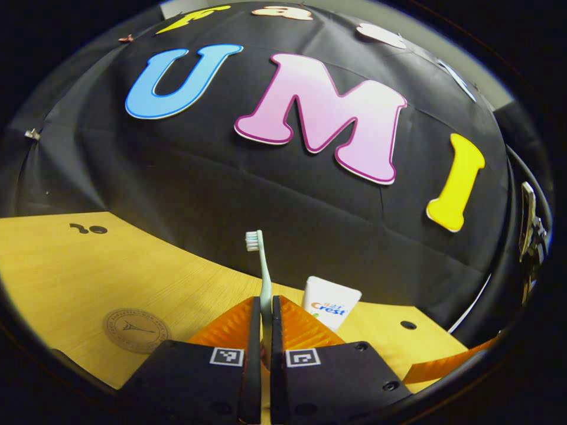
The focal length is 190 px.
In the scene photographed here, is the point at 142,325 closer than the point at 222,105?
Yes

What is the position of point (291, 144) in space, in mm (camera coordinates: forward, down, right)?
(350, -151, 17)

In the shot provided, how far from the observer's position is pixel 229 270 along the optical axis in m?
0.418

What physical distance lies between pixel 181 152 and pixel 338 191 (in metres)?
0.355

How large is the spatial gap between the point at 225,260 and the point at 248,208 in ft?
0.517

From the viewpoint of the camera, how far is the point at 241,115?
0.335 m

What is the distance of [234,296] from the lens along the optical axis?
0.320m

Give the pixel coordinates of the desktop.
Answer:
(86, 271)

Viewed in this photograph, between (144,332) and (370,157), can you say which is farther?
(370,157)

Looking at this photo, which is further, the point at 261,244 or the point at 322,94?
the point at 322,94

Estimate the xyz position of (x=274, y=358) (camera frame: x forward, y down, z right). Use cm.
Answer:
(5.9, 7.2, -0.2)

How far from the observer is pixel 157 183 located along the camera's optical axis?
1.266 feet

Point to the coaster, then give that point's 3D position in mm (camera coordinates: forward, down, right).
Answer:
(136, 329), at (138, 170, -183)

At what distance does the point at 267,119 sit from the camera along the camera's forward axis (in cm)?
33.5

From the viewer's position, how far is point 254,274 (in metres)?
0.433

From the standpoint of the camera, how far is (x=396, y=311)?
388 mm

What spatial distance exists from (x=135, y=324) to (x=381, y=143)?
555 millimetres

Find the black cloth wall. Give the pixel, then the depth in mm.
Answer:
(222, 183), 378 mm

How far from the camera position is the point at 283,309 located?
0.112m

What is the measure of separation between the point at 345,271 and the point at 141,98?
73.3 centimetres
